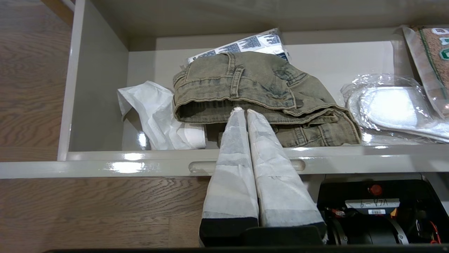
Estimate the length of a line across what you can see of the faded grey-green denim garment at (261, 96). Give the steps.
True span: about 28.0 cm
Opposite edges: (175, 75), (355, 119)
Span in the image = sqrt((355 - 175)^2 + (119 - 75)^2) = 185 px
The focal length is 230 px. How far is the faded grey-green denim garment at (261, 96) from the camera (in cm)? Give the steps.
Distance = focal length * true span / span in the image = 230 * 28.0 / 185 = 34.8 cm
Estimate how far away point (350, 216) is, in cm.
57.3
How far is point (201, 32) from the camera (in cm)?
50.2
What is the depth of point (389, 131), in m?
0.432
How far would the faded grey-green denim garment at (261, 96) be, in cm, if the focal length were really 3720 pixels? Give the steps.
Distance = focal length * true span / span in the image = 3720 * 28.0 / 185 = 563.0 cm
